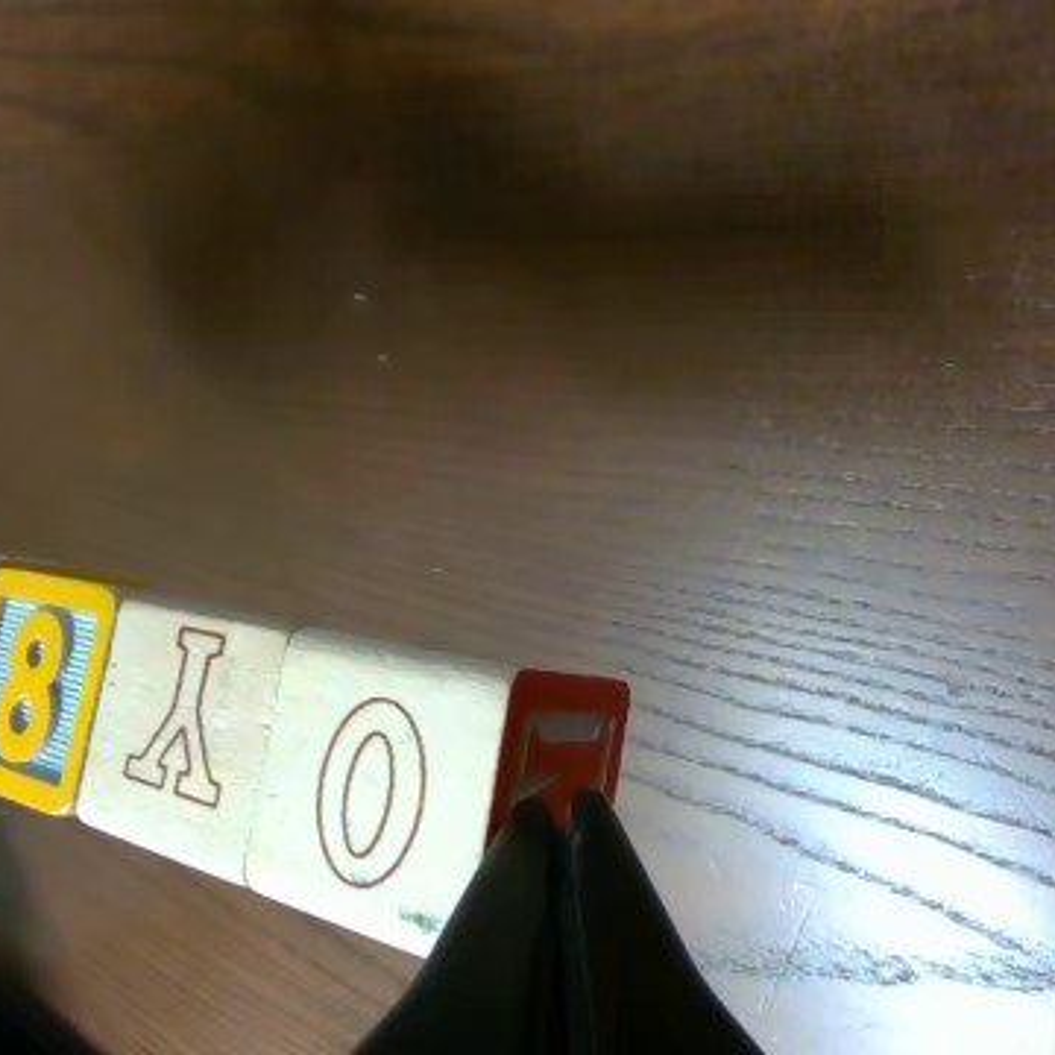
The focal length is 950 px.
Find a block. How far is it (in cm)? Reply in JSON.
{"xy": [194, 669], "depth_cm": 11.9}
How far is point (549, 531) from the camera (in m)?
0.23
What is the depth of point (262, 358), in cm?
27.8
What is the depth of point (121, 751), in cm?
12.1
